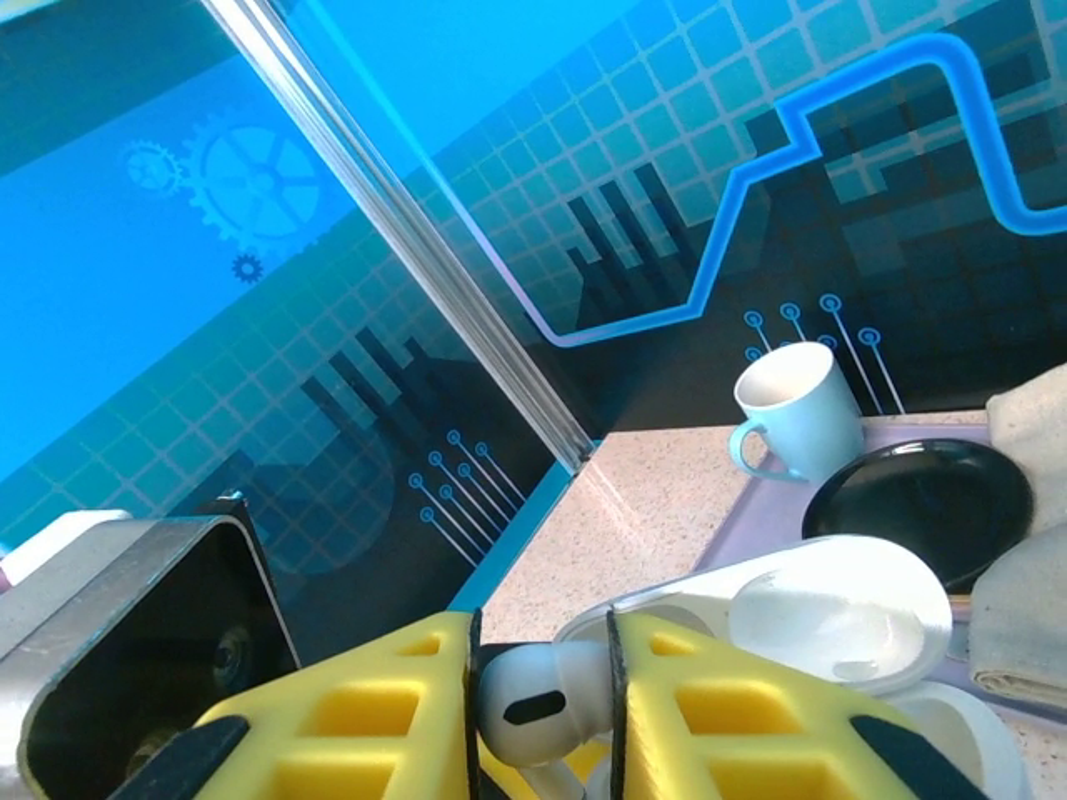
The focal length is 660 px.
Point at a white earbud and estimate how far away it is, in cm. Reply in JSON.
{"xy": [542, 692], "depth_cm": 8.3}
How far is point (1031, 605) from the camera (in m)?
0.348
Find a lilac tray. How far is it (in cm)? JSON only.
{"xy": [764, 517], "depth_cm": 56.6}
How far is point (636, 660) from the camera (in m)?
0.074
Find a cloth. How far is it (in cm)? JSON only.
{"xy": [1021, 599], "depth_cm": 35.3}
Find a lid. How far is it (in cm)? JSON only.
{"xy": [846, 609], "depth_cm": 9.0}
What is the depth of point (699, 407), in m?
0.729
